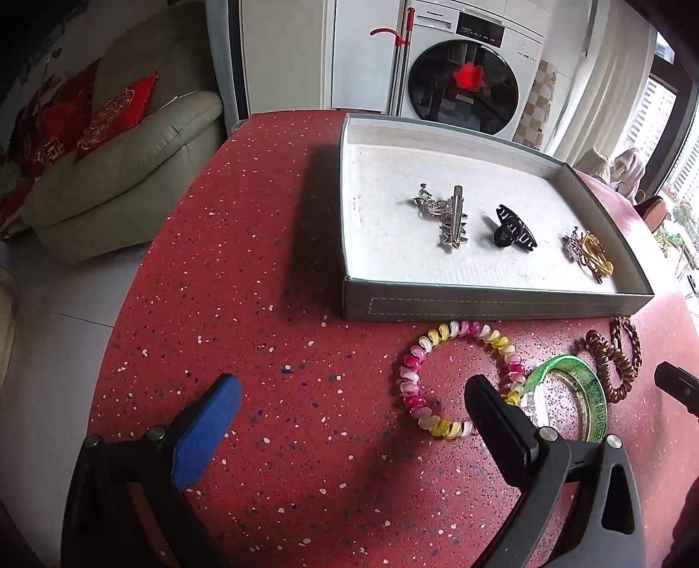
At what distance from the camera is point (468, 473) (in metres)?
0.102

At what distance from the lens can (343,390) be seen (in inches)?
4.90

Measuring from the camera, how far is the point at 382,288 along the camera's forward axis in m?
0.115

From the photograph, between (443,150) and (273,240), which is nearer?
(273,240)

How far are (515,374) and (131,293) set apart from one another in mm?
252

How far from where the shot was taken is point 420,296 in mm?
120

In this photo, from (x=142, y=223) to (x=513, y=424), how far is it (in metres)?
0.981

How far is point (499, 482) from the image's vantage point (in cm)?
9.8

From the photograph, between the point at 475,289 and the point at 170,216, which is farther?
the point at 170,216

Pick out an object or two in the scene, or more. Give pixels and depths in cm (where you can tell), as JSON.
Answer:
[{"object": "washing machine", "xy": [462, 83], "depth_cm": 76.9}, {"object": "yellow hair tie", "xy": [591, 256]}, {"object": "green bangle", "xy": [576, 401]}, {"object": "pink-yellow bead bracelet", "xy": [459, 375]}, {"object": "silver clip", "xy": [450, 216], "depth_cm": 18.3}, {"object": "sofa", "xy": [122, 166]}]

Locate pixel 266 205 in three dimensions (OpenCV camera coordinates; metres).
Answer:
(-0.067, -0.073, 0.195)

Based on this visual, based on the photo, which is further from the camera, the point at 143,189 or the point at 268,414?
the point at 143,189

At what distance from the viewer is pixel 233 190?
20.7cm

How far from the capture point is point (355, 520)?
0.296 feet

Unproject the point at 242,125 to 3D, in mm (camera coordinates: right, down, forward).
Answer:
(-147, -231, 284)

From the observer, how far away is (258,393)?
0.121 meters

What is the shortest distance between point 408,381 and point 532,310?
0.087 meters

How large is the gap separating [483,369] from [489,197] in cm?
16.3
